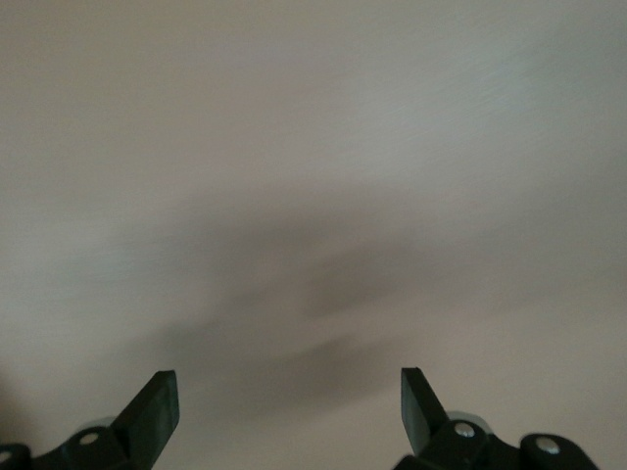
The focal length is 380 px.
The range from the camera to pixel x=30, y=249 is 226 mm.
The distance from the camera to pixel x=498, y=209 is 202 mm.
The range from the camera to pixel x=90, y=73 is 207 mm.
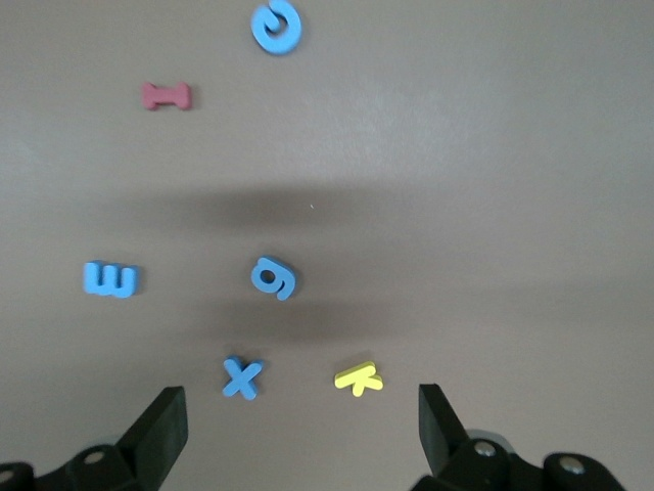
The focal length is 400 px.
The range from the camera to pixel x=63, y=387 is 330 mm.
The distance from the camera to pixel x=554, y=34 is 273 mm.
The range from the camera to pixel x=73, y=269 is 312 mm.
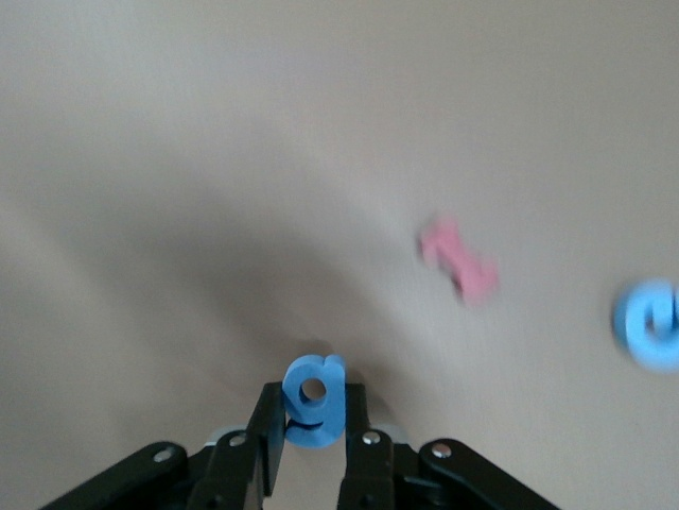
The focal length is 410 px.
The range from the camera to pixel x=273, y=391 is 152 mm.
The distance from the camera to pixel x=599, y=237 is 172 mm.
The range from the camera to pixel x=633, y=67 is 174 mm.
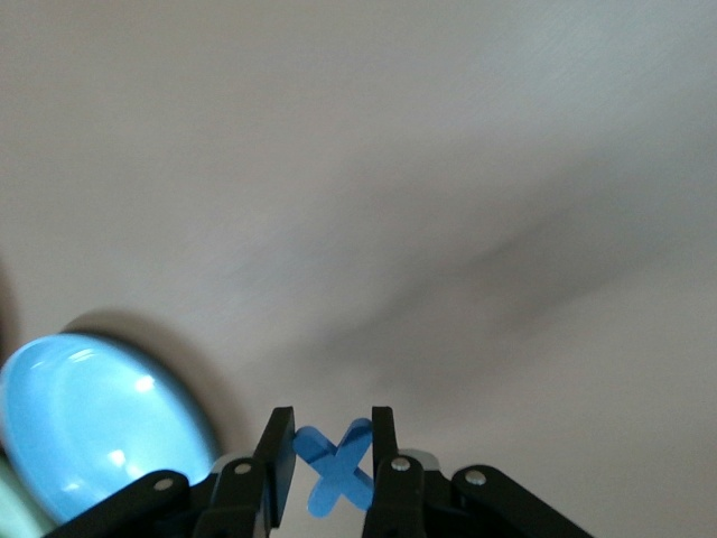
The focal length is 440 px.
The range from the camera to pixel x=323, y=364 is 262 mm.
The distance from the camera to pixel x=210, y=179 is 249 mm.
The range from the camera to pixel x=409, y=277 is 232 mm.
